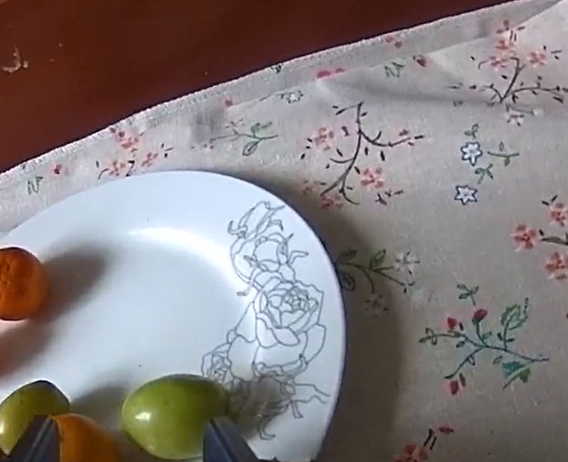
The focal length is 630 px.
Query: Measure the straight-line distance from point (415, 425) to the floral cloth @ (560, 307).
[1] 0.9 inches
[2] 1.5 inches
[3] 2.6 inches
Result: 3
Query: Can you measure point (517, 191) to point (492, 98)?
[1] 5.2 inches
[2] 2.4 inches
Result: 2
Query: What's the additional depth of point (517, 191) compared with the floral cloth @ (560, 307)?
[1] 3.7 inches
[2] 0.9 inches
[3] 2.3 inches
[4] 1.5 inches
Result: 4
Query: Depth estimate for point (415, 425), please.
[1] 11.0 inches
[2] 5.3 inches
[3] 7.6 inches
Result: 3
Query: Kindly provide the distance between point (529, 278) and point (216, 351).
[1] 2.2 inches
[2] 3.2 inches
[3] 6.8 inches
[4] 4.7 inches
Result: 4
